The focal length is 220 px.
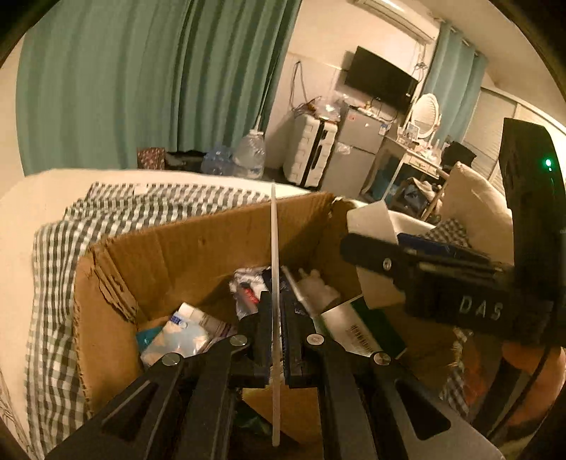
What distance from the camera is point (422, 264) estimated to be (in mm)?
78

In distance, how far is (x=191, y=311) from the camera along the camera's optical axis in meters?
0.232

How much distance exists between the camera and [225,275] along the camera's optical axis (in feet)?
0.799

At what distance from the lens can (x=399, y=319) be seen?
19.9cm

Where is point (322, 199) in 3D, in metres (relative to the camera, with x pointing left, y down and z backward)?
(-0.055, -0.050, -0.246)

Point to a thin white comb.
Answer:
[273,230]

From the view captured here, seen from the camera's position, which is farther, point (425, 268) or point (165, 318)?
point (165, 318)

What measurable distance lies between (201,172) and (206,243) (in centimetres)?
156.6

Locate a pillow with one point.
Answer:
(474, 198)

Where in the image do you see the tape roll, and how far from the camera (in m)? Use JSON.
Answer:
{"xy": [369, 219], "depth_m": 0.139}

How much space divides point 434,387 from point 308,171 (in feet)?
5.582

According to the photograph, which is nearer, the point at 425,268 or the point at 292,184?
the point at 425,268

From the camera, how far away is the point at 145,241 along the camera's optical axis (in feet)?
0.509

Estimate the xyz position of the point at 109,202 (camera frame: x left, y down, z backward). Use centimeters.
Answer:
(32.8, -7.8, -33.6)

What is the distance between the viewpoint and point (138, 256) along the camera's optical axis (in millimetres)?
159

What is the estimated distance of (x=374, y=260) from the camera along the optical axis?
0.365 ft

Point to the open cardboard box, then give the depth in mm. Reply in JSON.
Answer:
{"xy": [177, 254], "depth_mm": 184}

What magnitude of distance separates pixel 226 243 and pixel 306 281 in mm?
139

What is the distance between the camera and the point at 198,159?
1763 millimetres

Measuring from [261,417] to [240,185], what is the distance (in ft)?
1.386

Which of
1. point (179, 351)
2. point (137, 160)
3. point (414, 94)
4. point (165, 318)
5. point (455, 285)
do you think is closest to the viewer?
point (455, 285)
